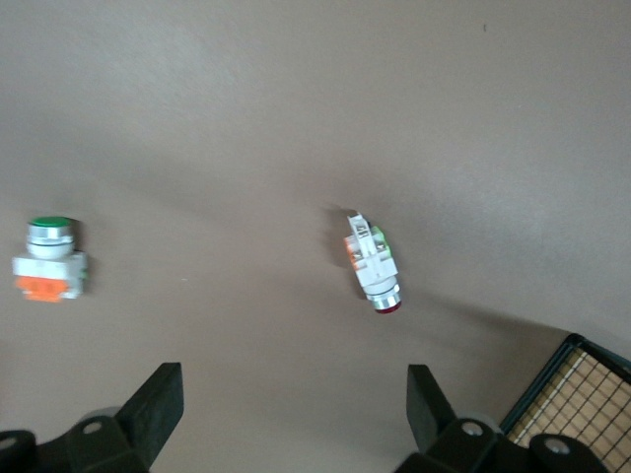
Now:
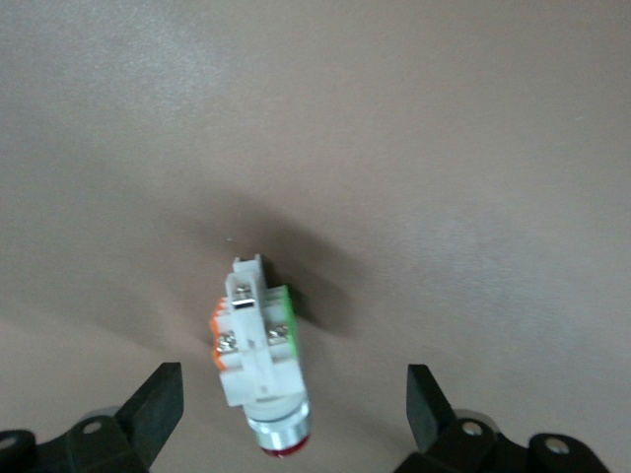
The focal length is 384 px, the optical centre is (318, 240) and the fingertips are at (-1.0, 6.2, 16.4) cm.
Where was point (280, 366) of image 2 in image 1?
[384, 263]
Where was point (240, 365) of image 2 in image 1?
[365, 265]
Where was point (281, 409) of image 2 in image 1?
[385, 287]
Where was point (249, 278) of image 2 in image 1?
[362, 222]
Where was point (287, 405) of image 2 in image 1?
[388, 284]
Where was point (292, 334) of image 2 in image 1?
[388, 246]
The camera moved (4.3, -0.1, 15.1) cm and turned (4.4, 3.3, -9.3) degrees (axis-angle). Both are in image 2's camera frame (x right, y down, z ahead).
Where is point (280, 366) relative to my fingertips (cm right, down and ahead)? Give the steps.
In image 1: (384, 263)
Lens distortion: small
With the camera's turn undone = (384, 263) rotated by (-4.4, -3.3, 9.3) degrees = (355, 301)
Parallax in x = 355 - 280 = 75 px
Pixels from centre = 355 - 318 = 37 px
Depth = (focal length * move right - pixels from centre * move ahead) / parallax = (384 * 4.3 - 37 * 15.1) / 75 = (1651.2 - 558.7) / 75 = 1092.5 / 75 = 14.6 cm
Right of the camera = (x - centre x) * depth / focal length = (280 - 318) * 14.6 / 384 = -1.4 cm
Down from the camera = (y - centre y) * depth / focal length = (366 - 240) * 14.6 / 384 = 4.8 cm
Offset = (right, down, depth) - fingertips = (-1.4, 4.8, 14.6) - (-1.0, 6.2, 16.4) = (-0.4, -1.4, -1.8) cm
Between the fingers? maybe
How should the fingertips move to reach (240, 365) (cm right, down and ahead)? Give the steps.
In image 1: (365, 265)
Lens distortion: small
With the camera's turn undone = (365, 265) rotated by (-4.4, -3.3, 9.3) degrees = (336, 300)
Parallax in x = 336 - 240 = 96 px
Pixels from centre = 336 - 318 = 18 px
Depth = (focal length * move right - pixels from centre * move ahead) / parallax = (384 * 4.3 - 18 * 15.1) / 96 = (1651.2 - 271.8) / 96 = 1379.4 / 96 = 14.4 cm
Right of the camera = (x - centre x) * depth / focal length = (240 - 318) * 14.4 / 384 = -2.9 cm
Down from the camera = (y - centre y) * depth / focal length = (365 - 240) * 14.4 / 384 = 4.7 cm
Offset = (right, down, depth) - fingertips = (-2.9, 4.7, 14.4) - (-1.0, 6.2, 16.4) = (-1.9, -1.5, -2.0) cm
Between the fingers? maybe
